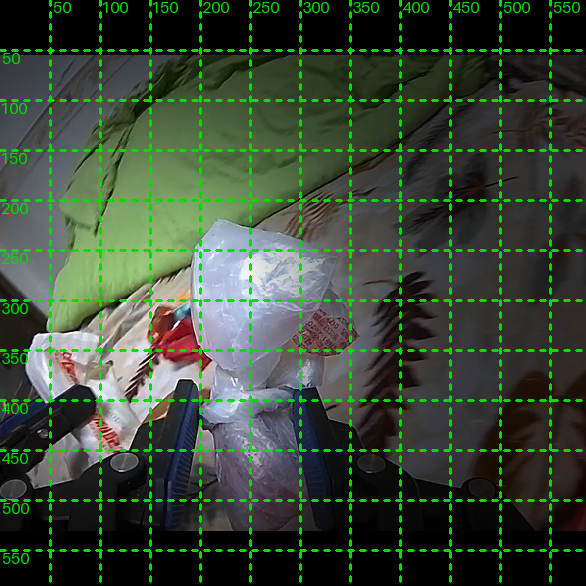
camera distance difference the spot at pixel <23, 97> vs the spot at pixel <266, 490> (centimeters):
76.1
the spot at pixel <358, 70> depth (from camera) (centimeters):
62.9
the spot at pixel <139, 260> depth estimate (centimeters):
74.0
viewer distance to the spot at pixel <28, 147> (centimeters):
95.8
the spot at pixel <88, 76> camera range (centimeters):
86.2
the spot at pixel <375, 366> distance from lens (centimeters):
28.2
